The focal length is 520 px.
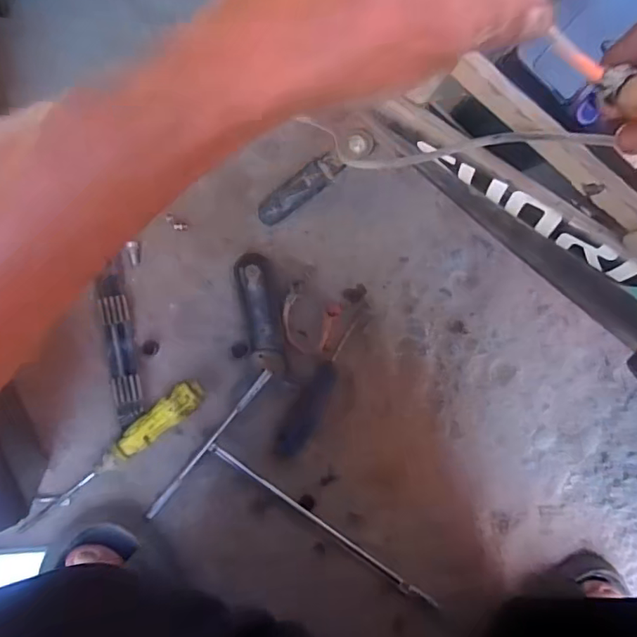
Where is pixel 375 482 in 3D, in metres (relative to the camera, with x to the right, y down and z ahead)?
(0.060, 0.170, 0.553)

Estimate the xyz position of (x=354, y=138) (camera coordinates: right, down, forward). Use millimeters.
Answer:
(32, -161, 456)

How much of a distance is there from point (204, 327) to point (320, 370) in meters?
0.13

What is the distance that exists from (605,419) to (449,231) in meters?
0.28

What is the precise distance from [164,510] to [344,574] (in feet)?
0.62

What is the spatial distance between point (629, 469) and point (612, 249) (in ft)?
1.29

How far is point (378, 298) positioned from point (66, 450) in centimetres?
34.1

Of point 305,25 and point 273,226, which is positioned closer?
point 305,25

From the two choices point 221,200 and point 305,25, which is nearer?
point 305,25

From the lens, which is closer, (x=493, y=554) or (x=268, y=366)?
(x=268, y=366)

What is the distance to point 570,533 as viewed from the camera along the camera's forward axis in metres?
0.58

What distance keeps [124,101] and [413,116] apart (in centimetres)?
24.7

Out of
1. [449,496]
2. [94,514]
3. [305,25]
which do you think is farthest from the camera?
[449,496]

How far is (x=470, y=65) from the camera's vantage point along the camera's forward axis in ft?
0.94

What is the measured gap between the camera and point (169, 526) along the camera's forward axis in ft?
1.69

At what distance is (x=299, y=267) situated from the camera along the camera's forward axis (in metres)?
0.54

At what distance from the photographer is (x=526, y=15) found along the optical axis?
0.20 meters

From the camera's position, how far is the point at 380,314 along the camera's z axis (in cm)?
55.9

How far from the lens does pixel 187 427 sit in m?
0.52

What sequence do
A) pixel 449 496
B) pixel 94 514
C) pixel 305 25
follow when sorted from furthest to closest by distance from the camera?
pixel 449 496
pixel 94 514
pixel 305 25

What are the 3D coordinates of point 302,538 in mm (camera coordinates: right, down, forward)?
(-16, 220, 536)

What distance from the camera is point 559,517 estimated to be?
1.901ft

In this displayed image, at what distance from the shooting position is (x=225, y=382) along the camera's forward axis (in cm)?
53.1
